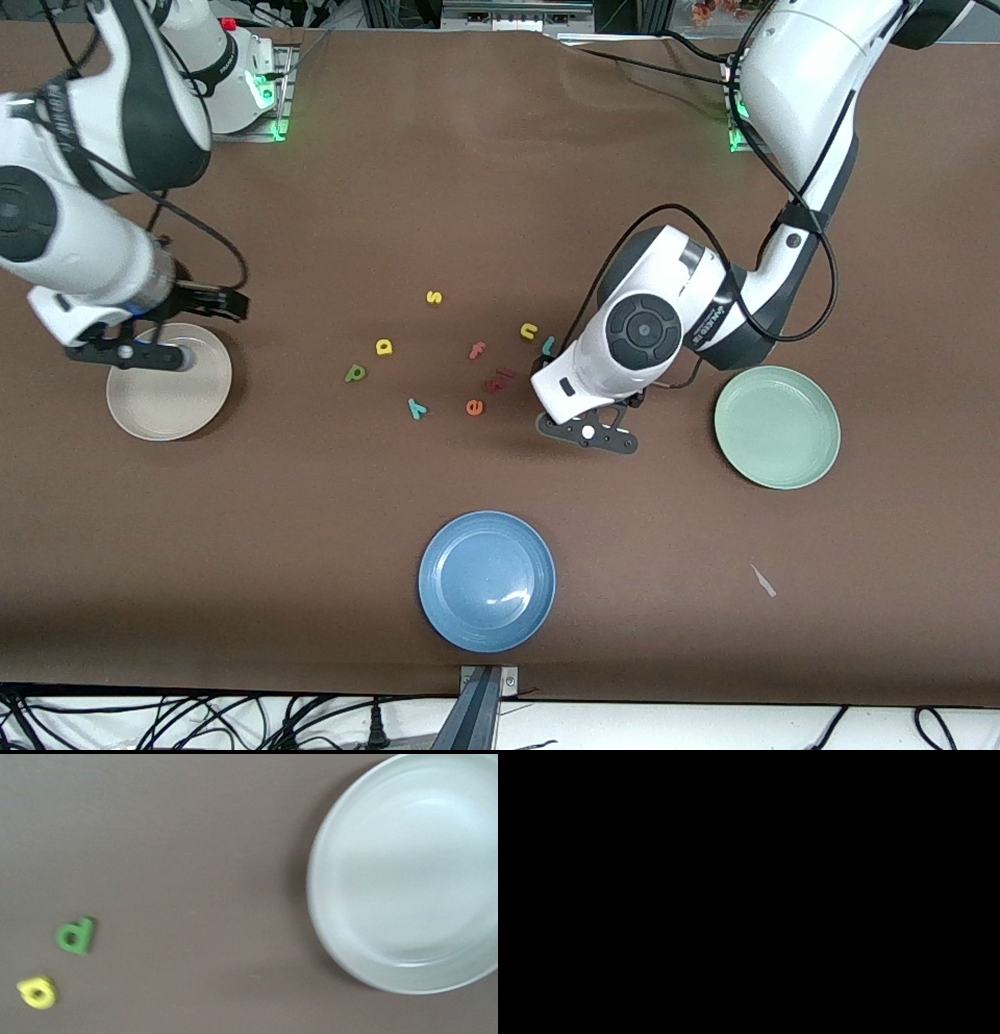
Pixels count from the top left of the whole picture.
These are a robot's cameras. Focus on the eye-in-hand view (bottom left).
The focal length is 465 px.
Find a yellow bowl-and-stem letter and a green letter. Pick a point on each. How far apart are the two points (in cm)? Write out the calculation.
Yellow bowl-and-stem letter: pixel (36, 992), depth ≈ 39.6 cm
Green letter: pixel (75, 935), depth ≈ 38.5 cm
Offset across the image ≈ 6.3 cm
Depth offset = 39.6 - 38.5 = 1.1 cm
Total distance = √(offset across the image² + depth offset²) = √(6.3² + 1.1²) = 6.4 cm
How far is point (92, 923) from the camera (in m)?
0.38
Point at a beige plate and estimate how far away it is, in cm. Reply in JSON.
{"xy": [435, 867], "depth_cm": 37.8}
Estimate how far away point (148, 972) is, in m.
0.40
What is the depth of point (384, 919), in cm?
38.9
